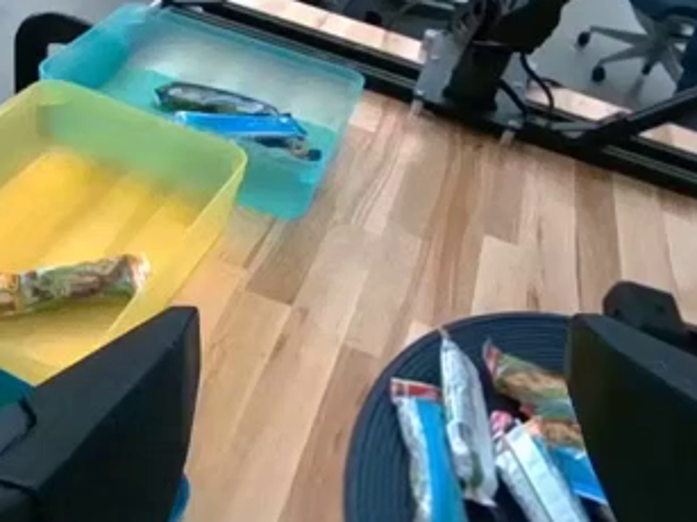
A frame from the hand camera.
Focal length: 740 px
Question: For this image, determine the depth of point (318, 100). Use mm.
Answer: about 763 millimetres

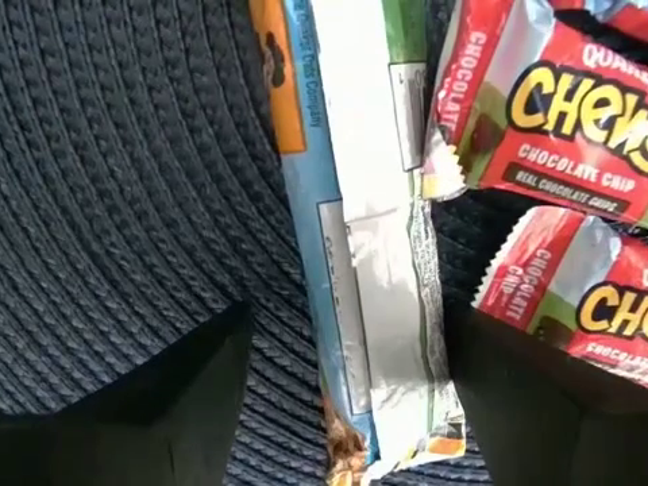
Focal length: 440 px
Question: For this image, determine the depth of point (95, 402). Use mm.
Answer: about 59 millimetres

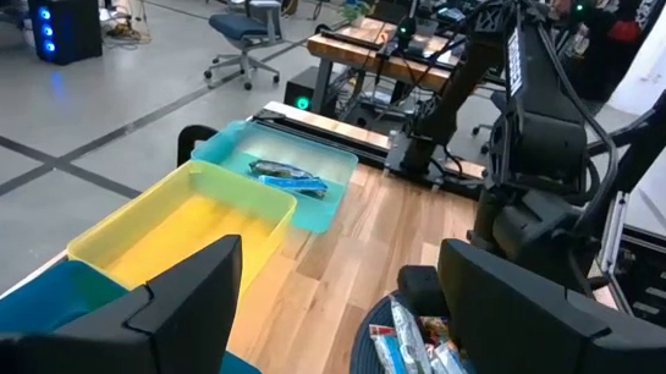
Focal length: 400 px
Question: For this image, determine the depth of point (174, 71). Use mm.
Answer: about 3412 millimetres

